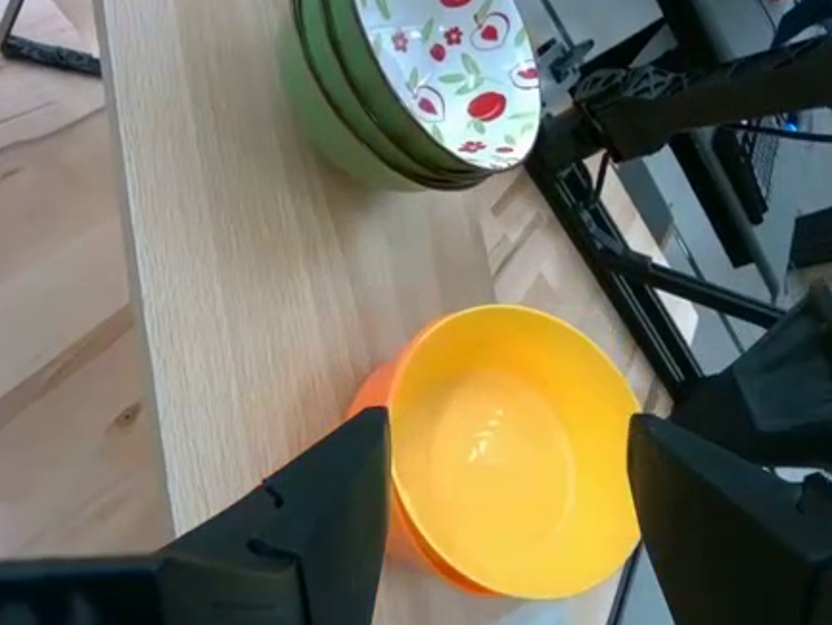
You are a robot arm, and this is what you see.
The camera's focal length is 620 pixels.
What's the distance from the claw tips to the white patterned mini bowl near (445,33)? Distance from the claw tips to the white patterned mini bowl near (445,33) is estimated at 248 millimetres.
What's the distance from the claw tips to the yellow mini bowl near (505,393)? Distance from the claw tips to the yellow mini bowl near (505,393) is estimated at 188 millimetres.
